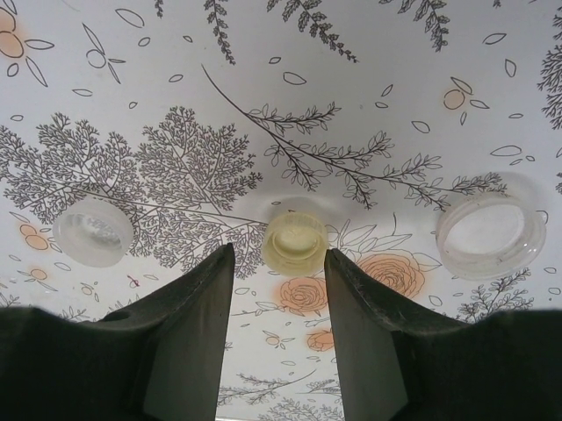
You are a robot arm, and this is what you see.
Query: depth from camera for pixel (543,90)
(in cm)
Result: 12.1 cm.
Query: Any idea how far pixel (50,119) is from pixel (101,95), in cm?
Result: 2.7 cm.
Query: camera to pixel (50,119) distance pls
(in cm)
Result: 14.0 cm.
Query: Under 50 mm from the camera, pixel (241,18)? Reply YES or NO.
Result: NO.
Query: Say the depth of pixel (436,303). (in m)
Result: 0.181 m.
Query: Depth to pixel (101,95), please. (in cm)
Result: 13.3 cm.
